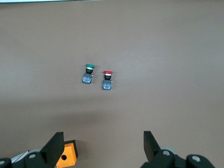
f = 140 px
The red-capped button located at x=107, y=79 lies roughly 413 millimeters from the fingertips.
